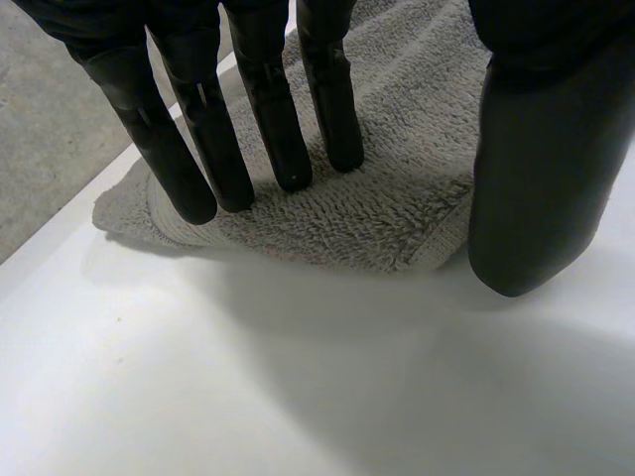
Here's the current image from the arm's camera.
Work out how far pixel (76,81) is from the camera's viewpoint. Answer in metres. Format: JSON
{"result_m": 0.486}
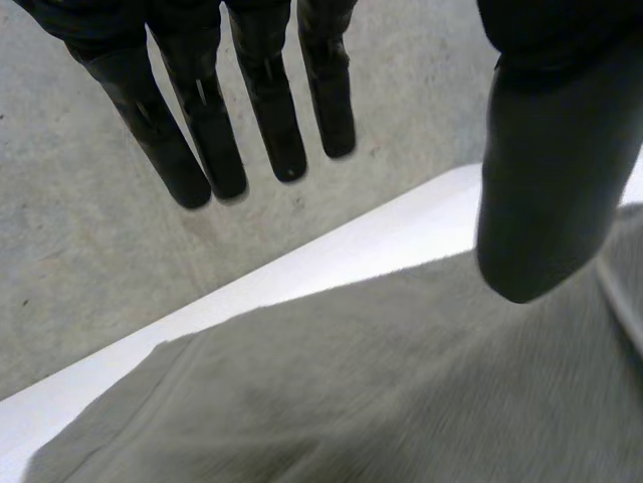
Work out how far pixel (18,283) is from the camera's viewpoint. Answer in metres. Format: JSON
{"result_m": 0.491}
